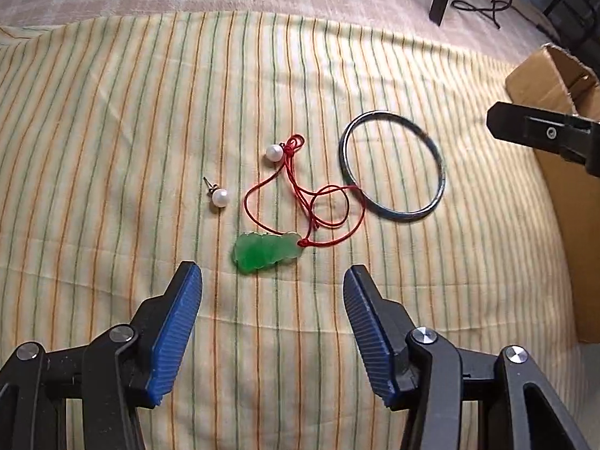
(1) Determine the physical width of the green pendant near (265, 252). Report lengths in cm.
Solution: Approximately 1.6 cm.
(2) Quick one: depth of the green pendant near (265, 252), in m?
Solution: About 0.147 m from the camera.
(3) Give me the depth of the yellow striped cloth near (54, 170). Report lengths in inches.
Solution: About 5.5 in from the camera.
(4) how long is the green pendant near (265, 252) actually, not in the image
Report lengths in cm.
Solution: Roughly 3.2 cm.
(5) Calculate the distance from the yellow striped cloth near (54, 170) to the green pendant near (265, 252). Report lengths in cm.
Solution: My estimate is 11.1 cm.
